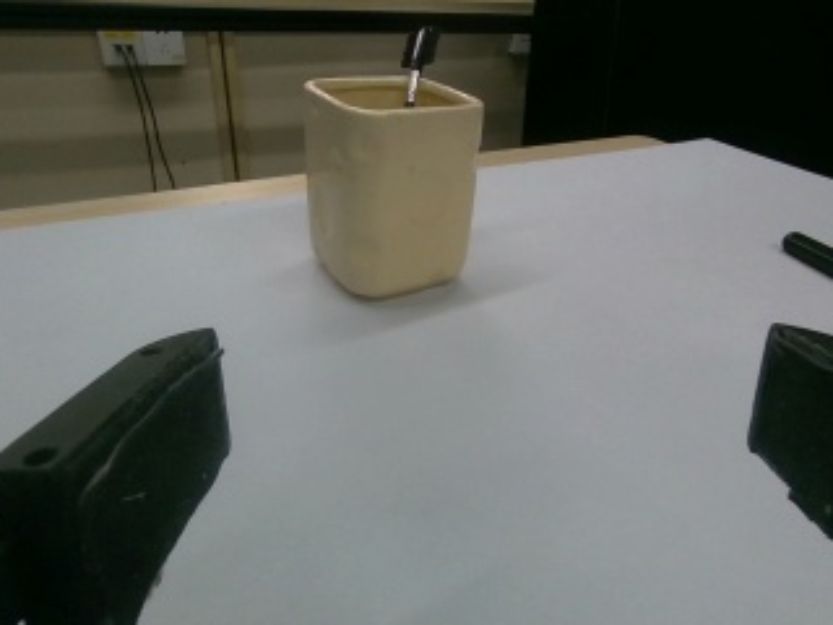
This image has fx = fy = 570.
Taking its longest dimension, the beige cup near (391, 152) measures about 13 centimetres.
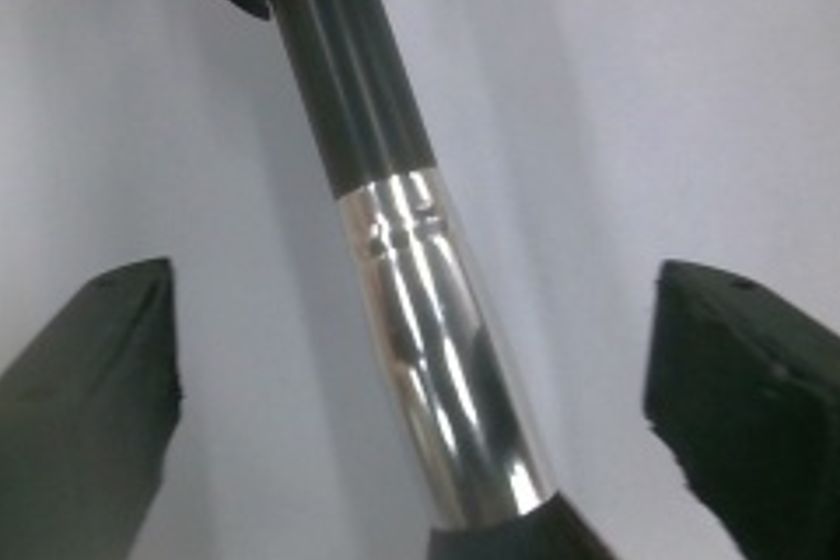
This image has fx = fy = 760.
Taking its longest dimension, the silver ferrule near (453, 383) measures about 5 centimetres.
